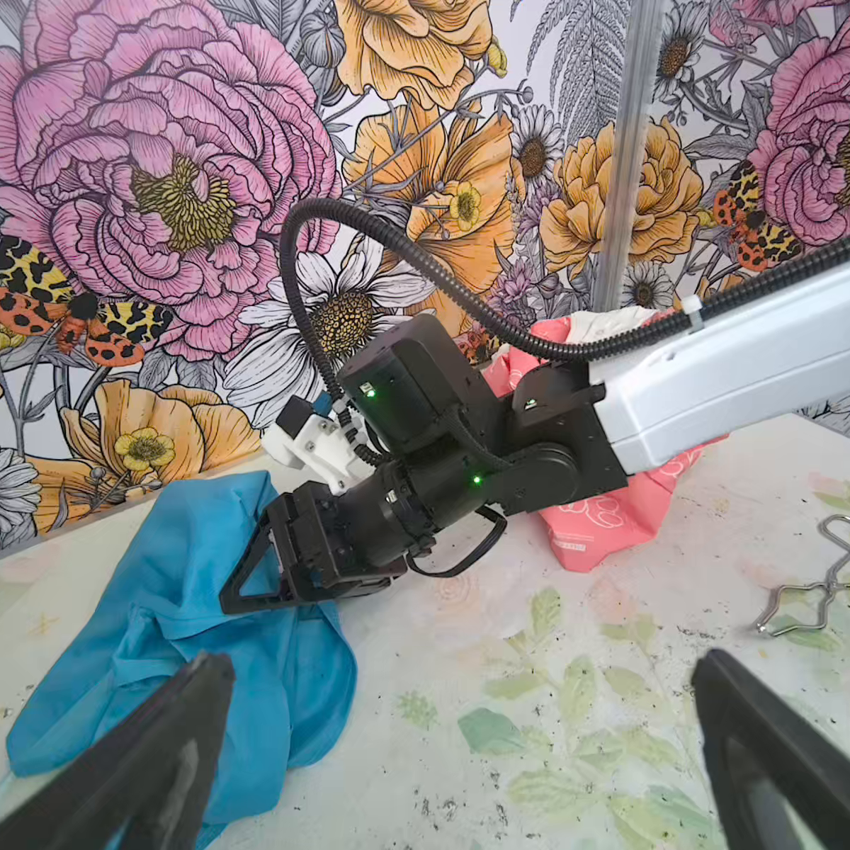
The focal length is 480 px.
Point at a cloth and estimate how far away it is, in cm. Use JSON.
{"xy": [183, 588], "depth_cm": 32.9}
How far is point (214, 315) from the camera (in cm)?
58.6
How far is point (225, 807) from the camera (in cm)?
30.2
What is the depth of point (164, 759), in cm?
7.3
